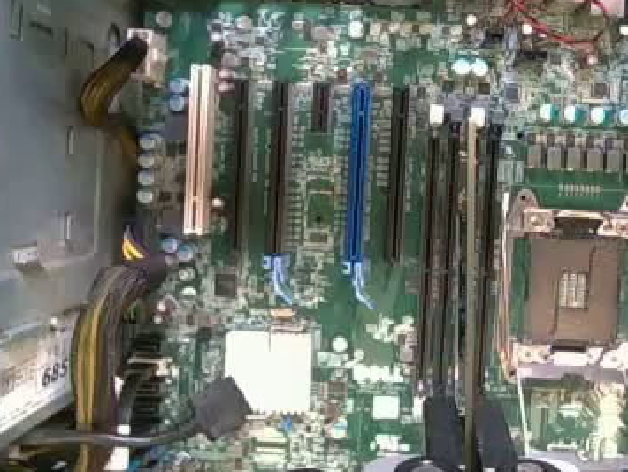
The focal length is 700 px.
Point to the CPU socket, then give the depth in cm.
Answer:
(568, 283), 35.2 cm

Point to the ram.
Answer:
[471,230]

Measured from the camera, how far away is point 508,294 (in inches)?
14.00

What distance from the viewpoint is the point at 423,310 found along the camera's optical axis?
36.0cm

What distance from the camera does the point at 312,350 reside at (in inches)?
14.57

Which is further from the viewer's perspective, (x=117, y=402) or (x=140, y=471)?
(x=140, y=471)

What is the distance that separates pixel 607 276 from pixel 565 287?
23 mm

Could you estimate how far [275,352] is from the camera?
0.37 meters

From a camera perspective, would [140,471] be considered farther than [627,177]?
Yes

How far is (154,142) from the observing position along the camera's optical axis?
1.198 feet

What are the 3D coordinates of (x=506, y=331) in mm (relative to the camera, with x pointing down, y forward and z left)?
(50, 356, -101)

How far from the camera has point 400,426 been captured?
0.37 meters

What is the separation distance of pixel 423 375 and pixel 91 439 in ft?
0.53

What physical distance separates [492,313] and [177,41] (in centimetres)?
21.6

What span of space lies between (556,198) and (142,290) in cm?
20.8

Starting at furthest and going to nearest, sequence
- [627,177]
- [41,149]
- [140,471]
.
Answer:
[140,471], [627,177], [41,149]

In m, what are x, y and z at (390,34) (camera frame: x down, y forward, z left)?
(-0.104, 0.355, -0.039)

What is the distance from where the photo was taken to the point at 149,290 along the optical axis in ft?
1.04

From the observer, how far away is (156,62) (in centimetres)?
35.6
